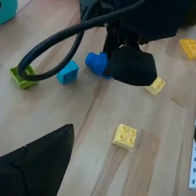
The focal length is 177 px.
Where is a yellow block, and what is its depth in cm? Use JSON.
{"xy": [125, 135], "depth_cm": 29.3}
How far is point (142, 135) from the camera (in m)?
0.324
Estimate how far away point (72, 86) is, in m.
0.320
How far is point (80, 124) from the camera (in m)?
0.296
